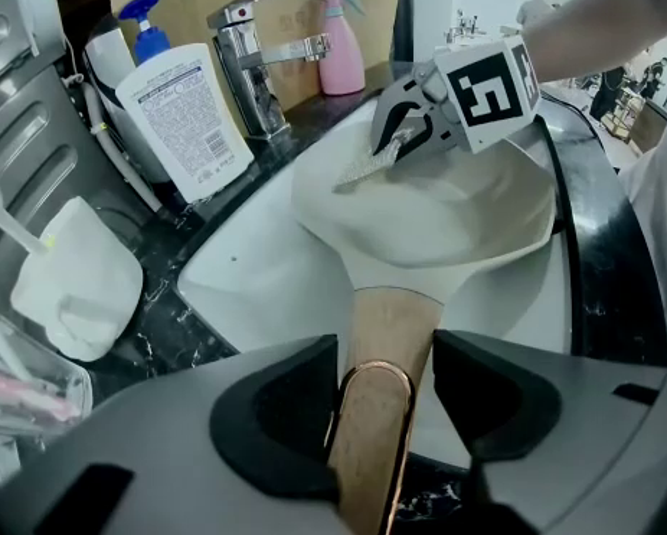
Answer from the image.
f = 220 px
How far off is point <326, 156> from whoever took this picture? Use a full sentence. Answer: Point <326, 156> has a depth from the camera of 10.1in.
Give me the range from the camera to point <460, 108>. Use a full sentence. Answer: In camera coordinates, point <460, 108> has a depth of 5.2in.
how far behind the scrubber at <360, 172>, depth-wise, is point <350, 91>? Use a full sentence. Answer: The distance from the camera to point <350, 91> exceeds that to the scrubber at <360, 172> by 3.1in.
Checking: how far is point <255, 209> from my camera right now? Use a full sentence. Answer: The distance from the camera to point <255, 209> is 9.4in.
What distance separates point <313, 155> from the camera? Use a full sentence. Answer: Measured from the camera, point <313, 155> is 10.1in away.
Estimate, in the real 3D scene, the distance from point <401, 369> to the scrubber at <360, 172>. Use a full sentence. Answer: The straight-line distance between point <401, 369> and the scrubber at <360, 172> is 8.7in.
